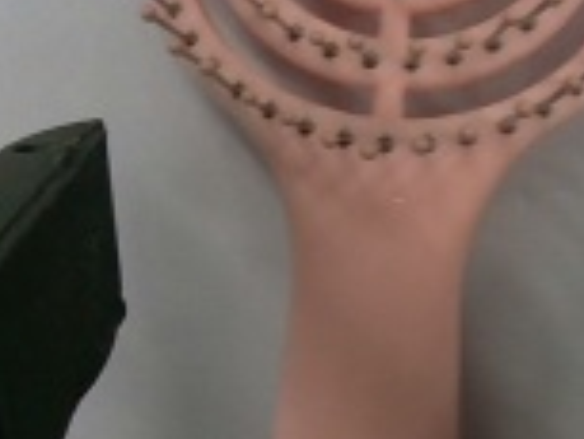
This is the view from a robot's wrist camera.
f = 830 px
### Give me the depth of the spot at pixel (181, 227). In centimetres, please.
Its depth is about 12.3 centimetres.

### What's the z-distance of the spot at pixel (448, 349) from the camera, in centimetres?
It's 9.0 centimetres away.

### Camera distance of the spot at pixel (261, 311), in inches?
That's 4.8 inches.

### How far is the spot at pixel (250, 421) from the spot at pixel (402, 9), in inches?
Best guess: 2.6 inches.

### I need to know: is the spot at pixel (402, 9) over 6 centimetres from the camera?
yes

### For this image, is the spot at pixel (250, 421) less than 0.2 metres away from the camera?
yes

